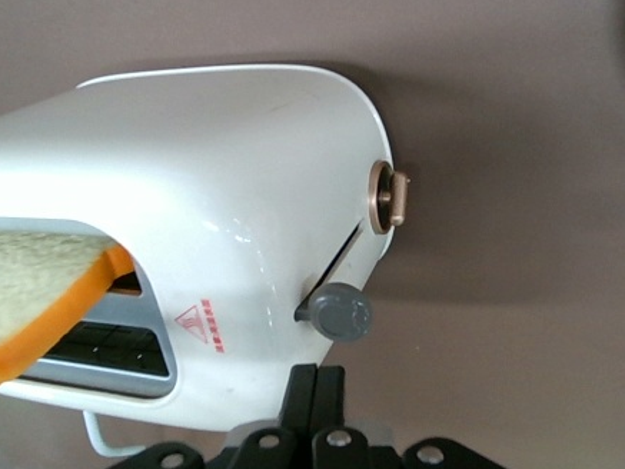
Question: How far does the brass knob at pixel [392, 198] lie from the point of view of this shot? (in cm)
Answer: Looks like 29.0 cm.

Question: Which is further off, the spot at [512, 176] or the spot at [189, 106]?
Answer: The spot at [512, 176] is the farther one.

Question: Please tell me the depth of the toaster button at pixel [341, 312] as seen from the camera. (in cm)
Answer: I'd estimate 20.3 cm.

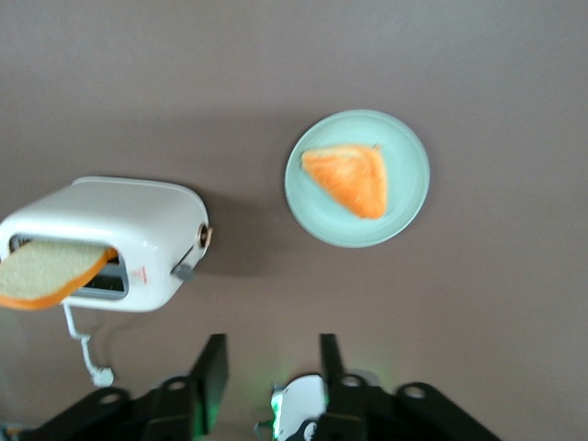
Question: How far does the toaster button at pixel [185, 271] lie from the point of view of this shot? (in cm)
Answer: Looks like 44.0 cm.

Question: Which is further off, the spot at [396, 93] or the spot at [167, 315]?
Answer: The spot at [167, 315] is the farther one.

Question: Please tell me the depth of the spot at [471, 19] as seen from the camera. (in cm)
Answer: I'd estimate 42.7 cm.

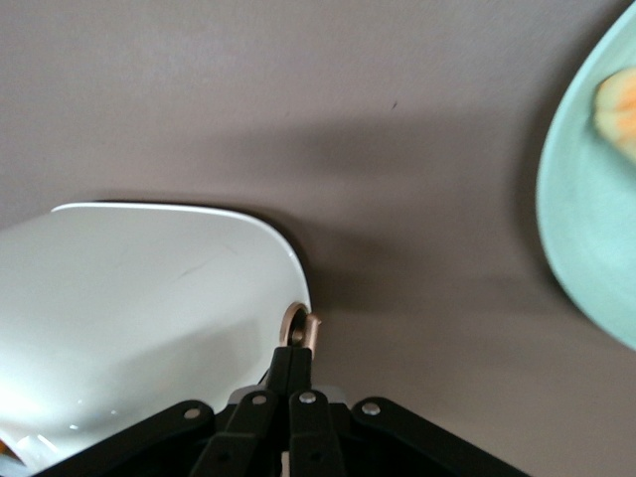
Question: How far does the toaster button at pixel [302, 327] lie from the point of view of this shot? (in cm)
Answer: Looks like 22.9 cm.

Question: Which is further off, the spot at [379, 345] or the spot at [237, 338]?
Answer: The spot at [379, 345] is the farther one.

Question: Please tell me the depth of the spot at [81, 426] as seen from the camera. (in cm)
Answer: I'd estimate 12.5 cm.

